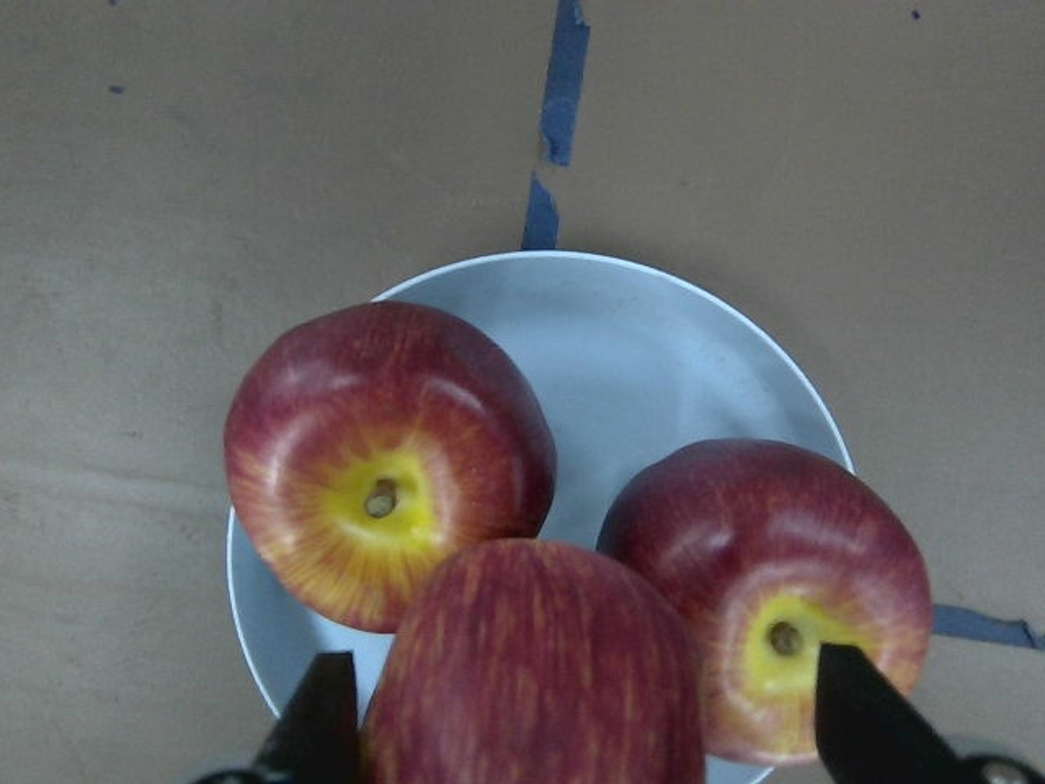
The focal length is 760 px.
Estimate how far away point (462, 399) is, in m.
0.160
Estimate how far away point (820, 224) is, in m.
0.217
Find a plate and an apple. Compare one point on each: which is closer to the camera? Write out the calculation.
Plate: at (640, 366), depth ≈ 21.9 cm
Apple: at (389, 445), depth ≈ 15.9 cm
Comparison: 15.9 < 21.9
Closer: apple
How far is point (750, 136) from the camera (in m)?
0.214
